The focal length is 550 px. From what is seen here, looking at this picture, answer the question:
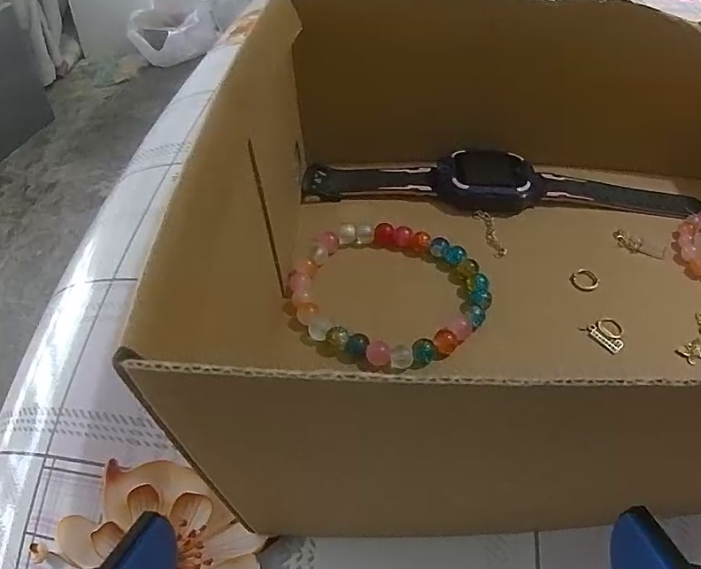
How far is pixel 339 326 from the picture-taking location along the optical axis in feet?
0.752

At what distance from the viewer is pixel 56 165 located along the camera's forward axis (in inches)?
48.10

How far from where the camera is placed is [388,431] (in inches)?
4.15

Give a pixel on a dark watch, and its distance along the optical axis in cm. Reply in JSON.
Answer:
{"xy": [494, 180], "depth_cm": 27.4}

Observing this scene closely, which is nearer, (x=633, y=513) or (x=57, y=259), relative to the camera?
(x=633, y=513)

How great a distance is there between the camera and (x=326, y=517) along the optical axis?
15.5cm

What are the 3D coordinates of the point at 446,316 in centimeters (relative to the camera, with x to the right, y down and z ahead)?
(4.2, 1.4, 23.4)

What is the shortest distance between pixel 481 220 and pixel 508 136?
0.193ft

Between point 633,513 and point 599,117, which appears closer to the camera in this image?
point 633,513

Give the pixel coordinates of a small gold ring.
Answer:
[585, 279]

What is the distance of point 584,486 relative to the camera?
132mm

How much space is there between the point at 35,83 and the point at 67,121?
0.515 feet

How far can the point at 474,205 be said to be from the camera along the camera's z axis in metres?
0.275

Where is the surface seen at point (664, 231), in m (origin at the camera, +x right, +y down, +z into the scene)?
(0.172, -0.035, 0.265)

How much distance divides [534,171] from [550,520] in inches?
7.59

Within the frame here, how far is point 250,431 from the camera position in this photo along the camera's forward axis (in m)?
0.110

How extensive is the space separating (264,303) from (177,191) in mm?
87

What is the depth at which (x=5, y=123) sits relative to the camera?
1245 mm

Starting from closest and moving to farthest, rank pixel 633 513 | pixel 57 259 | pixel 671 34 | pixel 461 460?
pixel 633 513 → pixel 461 460 → pixel 671 34 → pixel 57 259
